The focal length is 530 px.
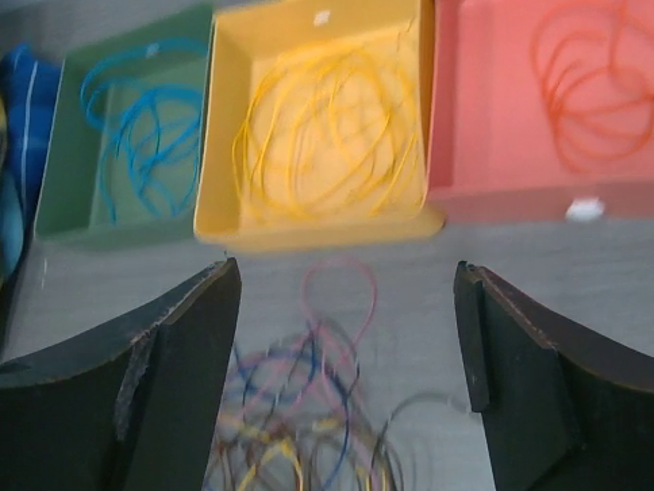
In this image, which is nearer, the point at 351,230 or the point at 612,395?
the point at 612,395

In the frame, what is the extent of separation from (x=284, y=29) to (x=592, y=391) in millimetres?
441

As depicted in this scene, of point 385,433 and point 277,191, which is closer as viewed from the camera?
point 385,433

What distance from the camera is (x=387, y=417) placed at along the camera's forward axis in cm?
36.6

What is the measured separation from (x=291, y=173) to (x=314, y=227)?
100mm

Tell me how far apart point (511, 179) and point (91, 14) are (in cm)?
55.1

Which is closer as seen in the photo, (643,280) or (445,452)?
(643,280)

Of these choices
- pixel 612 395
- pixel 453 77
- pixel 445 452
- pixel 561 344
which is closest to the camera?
pixel 612 395

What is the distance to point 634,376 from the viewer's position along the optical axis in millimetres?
70

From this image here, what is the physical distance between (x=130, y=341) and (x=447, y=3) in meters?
0.38

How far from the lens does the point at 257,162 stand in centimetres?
46.6

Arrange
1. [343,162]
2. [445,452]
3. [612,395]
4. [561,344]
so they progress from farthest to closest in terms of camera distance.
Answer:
[343,162] > [445,452] > [561,344] > [612,395]

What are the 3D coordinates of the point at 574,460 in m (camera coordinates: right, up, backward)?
(0.035, -0.030, -0.074)

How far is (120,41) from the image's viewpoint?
0.51 m

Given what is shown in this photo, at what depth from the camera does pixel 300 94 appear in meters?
0.47

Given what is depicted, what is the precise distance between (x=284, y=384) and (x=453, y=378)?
128 mm

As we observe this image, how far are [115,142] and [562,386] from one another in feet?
1.81

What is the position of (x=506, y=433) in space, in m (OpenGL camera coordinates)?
(0.037, -0.039, -0.109)

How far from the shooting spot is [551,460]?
0.271 feet

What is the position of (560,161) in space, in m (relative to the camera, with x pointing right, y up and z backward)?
(0.160, 0.058, -0.352)

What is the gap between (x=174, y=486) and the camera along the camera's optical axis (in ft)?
0.34

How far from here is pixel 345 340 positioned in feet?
1.29

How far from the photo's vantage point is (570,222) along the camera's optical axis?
0.34 metres
